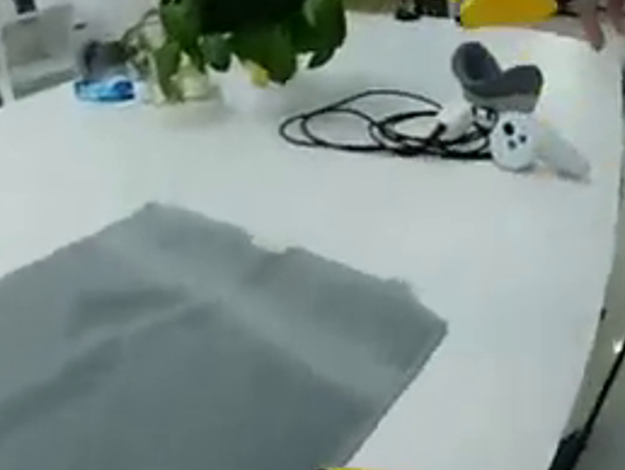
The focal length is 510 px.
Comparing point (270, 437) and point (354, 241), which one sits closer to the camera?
point (270, 437)

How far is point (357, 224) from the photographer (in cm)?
49.5

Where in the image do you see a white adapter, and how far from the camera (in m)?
(446, 117), 0.666 m

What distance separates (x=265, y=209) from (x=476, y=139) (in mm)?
323

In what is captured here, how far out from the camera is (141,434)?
27.7 centimetres

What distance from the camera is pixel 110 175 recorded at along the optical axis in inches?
24.14

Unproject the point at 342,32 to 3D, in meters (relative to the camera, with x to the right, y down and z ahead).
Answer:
(0.060, -0.286, 0.710)

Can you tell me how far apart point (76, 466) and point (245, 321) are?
16.2 cm

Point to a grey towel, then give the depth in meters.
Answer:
[8,466], 0.242 meters

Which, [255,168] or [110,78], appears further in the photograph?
[110,78]

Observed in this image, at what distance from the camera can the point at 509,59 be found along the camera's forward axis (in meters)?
1.115

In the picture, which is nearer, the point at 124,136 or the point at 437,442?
the point at 437,442

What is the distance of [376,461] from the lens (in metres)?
0.272

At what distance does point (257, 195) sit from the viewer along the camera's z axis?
21.63 inches

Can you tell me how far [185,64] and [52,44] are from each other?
7.434 ft

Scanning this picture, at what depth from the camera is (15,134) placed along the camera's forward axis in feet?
2.654

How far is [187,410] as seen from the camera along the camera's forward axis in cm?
29.7

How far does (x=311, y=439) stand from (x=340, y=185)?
13.06 inches

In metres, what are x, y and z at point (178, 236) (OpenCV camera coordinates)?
(-0.128, 0.001, 0.478)
